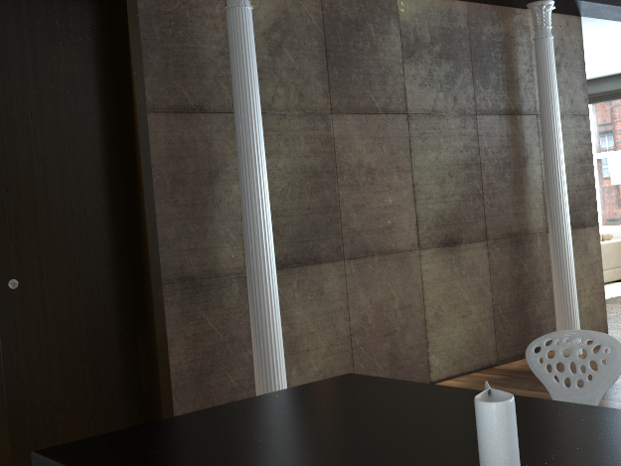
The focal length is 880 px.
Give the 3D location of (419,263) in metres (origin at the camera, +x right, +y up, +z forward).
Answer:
(0.81, -0.23, 6.45)

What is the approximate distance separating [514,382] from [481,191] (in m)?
1.53

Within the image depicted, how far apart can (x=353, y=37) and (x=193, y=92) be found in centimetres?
138

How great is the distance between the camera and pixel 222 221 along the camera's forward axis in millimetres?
5453

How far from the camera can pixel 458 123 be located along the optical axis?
6.76m

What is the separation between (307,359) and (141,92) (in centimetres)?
201

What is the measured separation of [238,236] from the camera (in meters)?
5.53

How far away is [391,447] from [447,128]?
4.70 metres

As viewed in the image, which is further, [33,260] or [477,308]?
[477,308]

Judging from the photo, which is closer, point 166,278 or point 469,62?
point 166,278

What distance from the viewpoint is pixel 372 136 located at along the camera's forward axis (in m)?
6.22

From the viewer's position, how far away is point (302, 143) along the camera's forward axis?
230 inches

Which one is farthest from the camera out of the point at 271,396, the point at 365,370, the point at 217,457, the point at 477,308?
the point at 477,308

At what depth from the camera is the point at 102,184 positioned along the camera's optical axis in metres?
5.25

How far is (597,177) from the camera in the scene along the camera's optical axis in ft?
43.4

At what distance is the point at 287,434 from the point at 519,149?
5176 mm

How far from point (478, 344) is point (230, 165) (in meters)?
2.57

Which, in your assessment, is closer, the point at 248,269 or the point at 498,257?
the point at 248,269

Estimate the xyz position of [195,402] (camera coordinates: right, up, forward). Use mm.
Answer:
(-676, -1002, 5305)

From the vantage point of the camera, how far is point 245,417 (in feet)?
9.08

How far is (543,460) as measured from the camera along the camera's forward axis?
6.61 ft

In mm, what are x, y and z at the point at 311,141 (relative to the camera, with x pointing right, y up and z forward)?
(8, 612, 5890)

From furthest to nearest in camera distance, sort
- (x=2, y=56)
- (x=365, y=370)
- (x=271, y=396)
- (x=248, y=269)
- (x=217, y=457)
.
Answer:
(x=365, y=370) → (x=248, y=269) → (x=2, y=56) → (x=271, y=396) → (x=217, y=457)
